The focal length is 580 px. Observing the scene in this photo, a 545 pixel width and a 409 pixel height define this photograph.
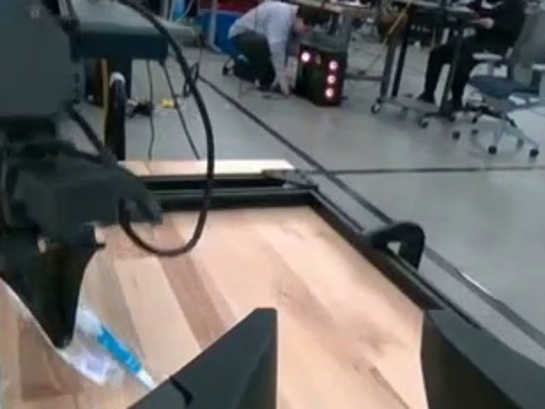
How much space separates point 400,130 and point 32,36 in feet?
15.025

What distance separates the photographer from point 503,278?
2569 mm

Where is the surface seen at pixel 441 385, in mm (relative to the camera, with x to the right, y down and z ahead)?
(27, 29, 90)

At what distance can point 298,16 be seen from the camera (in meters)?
5.473

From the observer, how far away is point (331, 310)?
535mm

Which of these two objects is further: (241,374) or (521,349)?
(521,349)

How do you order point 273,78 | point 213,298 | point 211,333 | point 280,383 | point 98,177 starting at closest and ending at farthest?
point 98,177
point 280,383
point 211,333
point 213,298
point 273,78

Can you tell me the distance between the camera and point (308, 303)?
0.544m

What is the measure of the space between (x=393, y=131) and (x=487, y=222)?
163.9cm

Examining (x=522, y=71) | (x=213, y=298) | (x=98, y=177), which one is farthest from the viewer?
(x=522, y=71)

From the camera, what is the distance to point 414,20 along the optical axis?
491.5cm

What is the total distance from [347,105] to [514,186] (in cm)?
188.9

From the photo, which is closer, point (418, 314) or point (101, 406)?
point (101, 406)

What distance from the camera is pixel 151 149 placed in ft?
11.190

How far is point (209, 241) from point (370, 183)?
9.631 ft

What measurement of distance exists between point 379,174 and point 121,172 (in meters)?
3.399

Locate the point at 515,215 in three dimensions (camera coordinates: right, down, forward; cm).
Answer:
(143.8, 6.4, 333.3)

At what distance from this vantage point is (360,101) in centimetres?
544.4

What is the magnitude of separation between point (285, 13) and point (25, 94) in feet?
16.788

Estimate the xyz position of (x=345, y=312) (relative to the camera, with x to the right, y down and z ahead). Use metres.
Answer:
(0.069, 0.102, 0.535)

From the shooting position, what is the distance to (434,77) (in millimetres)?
5120

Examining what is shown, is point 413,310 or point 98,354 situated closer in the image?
point 98,354

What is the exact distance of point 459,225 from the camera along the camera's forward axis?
307.9 centimetres
